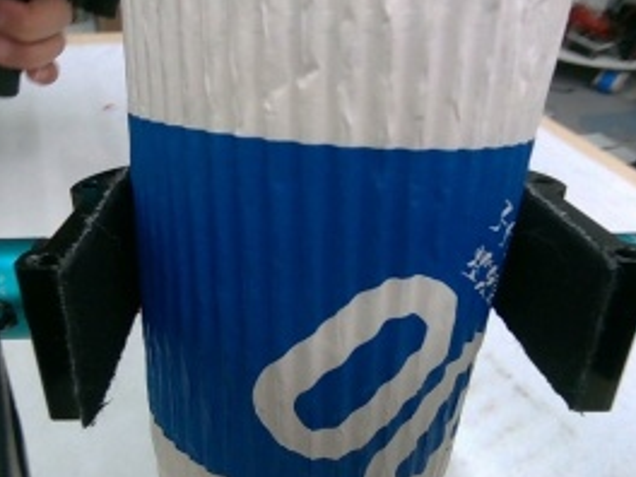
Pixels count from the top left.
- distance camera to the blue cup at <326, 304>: 0.07 m
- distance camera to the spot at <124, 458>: 0.18 m
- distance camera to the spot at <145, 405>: 0.20 m
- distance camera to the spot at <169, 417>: 0.09 m
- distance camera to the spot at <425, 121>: 0.06 m
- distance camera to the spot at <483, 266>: 0.08 m
